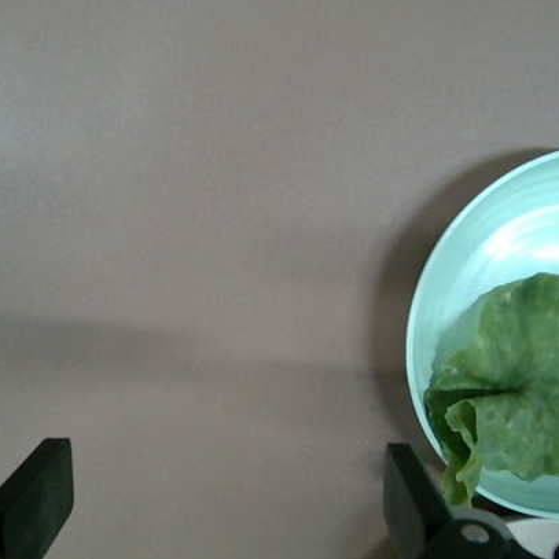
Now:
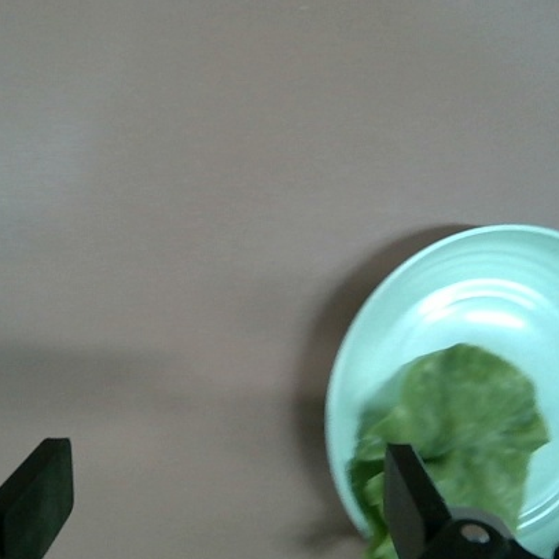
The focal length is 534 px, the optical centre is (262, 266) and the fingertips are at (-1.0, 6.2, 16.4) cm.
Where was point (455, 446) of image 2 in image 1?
[534, 376]
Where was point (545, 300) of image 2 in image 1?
out of view
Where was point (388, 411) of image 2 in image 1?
[465, 341]
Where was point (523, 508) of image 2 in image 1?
out of view
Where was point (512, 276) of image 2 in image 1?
out of view
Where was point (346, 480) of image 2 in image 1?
[424, 408]
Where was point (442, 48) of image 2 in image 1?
out of view
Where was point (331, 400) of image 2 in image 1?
[409, 329]
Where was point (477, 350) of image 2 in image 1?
out of view
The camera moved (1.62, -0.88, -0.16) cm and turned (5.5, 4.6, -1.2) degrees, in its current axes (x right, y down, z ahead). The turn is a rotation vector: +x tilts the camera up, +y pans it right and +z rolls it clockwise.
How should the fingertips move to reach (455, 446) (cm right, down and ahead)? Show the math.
In image 1: (534, 376)
Lens distortion: small
Corrected for the turn = (534, 376) rotated by (-5.5, -4.6, 1.2) degrees = (485, 431)
Disparity in x = 485 - 455 = 30 px
Pixels from centre = 485 - 262 = 223 px
Depth = (focal length × move right - pixels from centre × move ahead) / disparity = (534 × 1.62 - 223 × (-0.16)) / 30 = (865.08 - (-35.68)) / 30 = 900.76 / 30 = 30.0 cm
Right of the camera = (x - centre x) × depth / focal length = (455 - 262) × 30.0 / 534 = 10.8 cm
Down from the camera = (y - centre y) × depth / focal length = (446 - 266) × 30.0 / 534 = 10.1 cm
From the fingertips = (right, down, depth) - fingertips = (10.8, 10.1, 30.0) - (-1.0, 6.2, 16.4) = (11.8, 3.9, 13.6) cm
Between the fingers? no
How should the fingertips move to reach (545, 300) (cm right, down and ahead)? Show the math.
In image 1: out of view, so can't triangulate
Depth by eye ≈ 30.1 cm
Right of the camera = (x - centre x) × depth / focal length = (545 - 262) × 30.1 / 534 = 16.0 cm
Down from the camera = (y - centre y) × depth / focal length = (300 - 266) × 30.1 / 534 = 1.9 cm
From the fingertips = (right, down, depth) - fingertips = (16.0, 1.9, 30.1) - (-1.0, 6.2, 16.4) = (17.0, -4.3, 13.7) cm
Between the fingers? no
